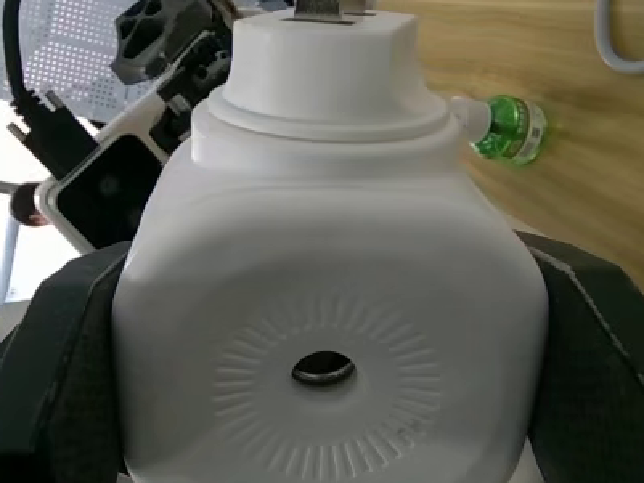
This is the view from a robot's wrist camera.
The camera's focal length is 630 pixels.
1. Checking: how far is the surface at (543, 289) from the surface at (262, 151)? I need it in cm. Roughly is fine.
4 centimetres
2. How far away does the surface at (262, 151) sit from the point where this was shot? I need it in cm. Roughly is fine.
8 centimetres
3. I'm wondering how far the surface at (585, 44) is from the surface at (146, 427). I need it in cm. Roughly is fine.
41 centimetres
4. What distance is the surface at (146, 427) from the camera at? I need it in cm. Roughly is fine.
8 centimetres
